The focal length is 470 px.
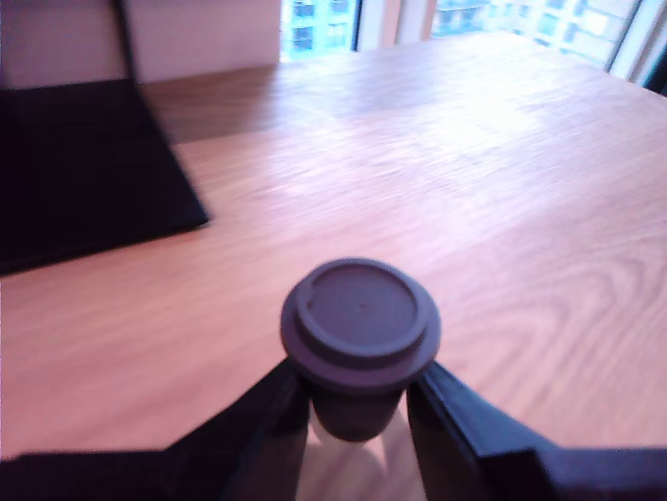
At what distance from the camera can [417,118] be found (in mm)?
370

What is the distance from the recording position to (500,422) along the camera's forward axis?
8.7 centimetres

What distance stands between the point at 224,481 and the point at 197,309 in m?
0.14

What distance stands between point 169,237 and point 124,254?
2.3 cm

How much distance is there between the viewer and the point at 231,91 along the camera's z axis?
1.230 ft

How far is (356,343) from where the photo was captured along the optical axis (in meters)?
0.10

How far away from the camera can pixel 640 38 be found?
1497 millimetres

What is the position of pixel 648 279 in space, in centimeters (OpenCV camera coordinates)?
(16.3, 1.5, 24.6)

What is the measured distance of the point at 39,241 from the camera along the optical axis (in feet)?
0.71

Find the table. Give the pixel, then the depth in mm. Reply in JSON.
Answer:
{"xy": [520, 187], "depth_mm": 305}

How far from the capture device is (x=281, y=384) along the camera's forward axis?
10.6cm

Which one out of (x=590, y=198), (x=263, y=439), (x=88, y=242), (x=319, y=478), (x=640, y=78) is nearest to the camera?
(x=263, y=439)

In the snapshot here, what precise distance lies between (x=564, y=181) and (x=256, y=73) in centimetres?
25.9

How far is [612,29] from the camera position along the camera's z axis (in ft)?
5.52

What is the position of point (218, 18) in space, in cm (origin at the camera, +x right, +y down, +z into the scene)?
(-9.0, -18.3, 37.6)

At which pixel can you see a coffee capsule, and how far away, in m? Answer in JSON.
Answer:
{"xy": [360, 328], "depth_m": 0.100}

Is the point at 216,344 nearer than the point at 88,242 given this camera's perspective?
Yes

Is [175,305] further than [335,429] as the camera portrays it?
Yes

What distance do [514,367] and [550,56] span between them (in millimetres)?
443
